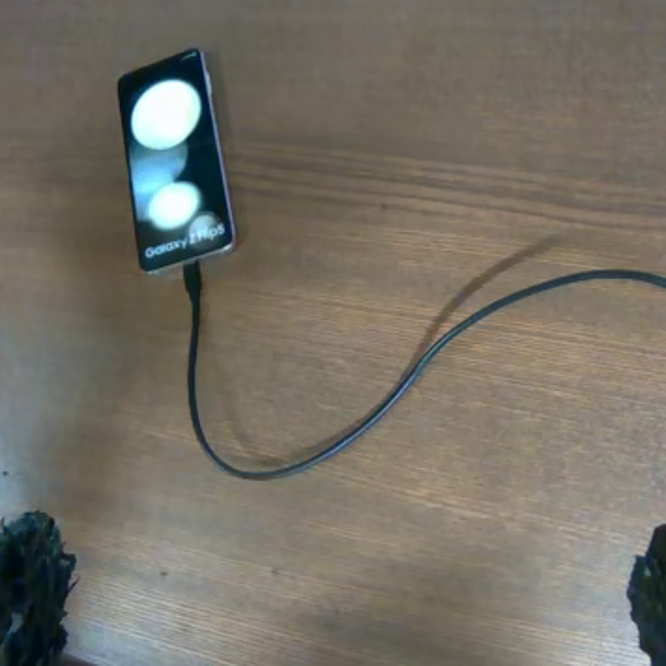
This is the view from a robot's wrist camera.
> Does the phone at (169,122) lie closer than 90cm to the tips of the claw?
Yes
